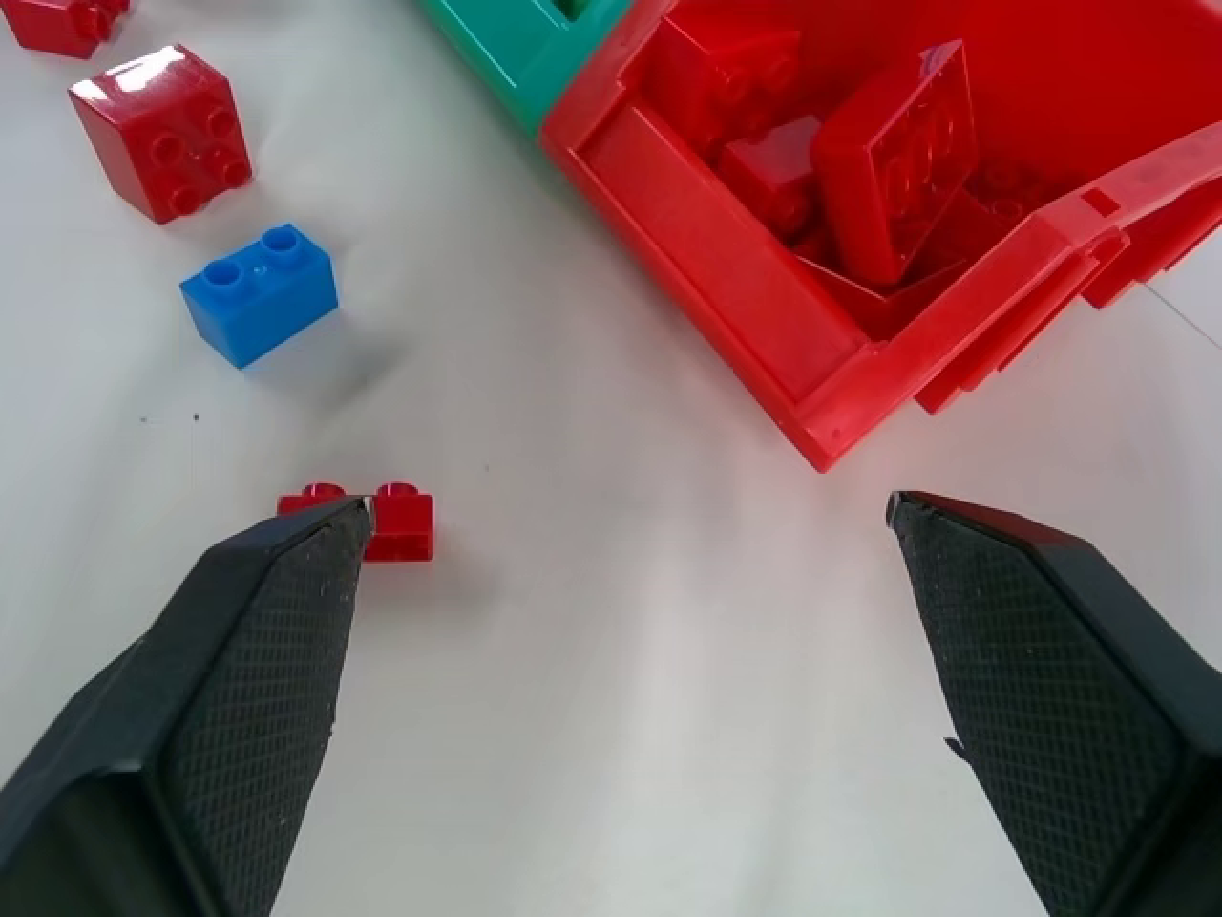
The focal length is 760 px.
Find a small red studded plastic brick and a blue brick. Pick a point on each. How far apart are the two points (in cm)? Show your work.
Small red studded plastic brick: at (159, 115), depth ≈ 19.0 cm
Blue brick: at (260, 295), depth ≈ 18.4 cm
Offset in the image plane ≈ 5.5 cm
Depth offset = 19.0 − 18.4 = 0.6 cm
Distance = √(offset in the image plane² + depth offset²) = √(5.5² + 0.6²) = 5.5 cm
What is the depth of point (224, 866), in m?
0.06
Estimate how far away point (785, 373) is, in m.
0.18
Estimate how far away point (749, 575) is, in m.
0.19
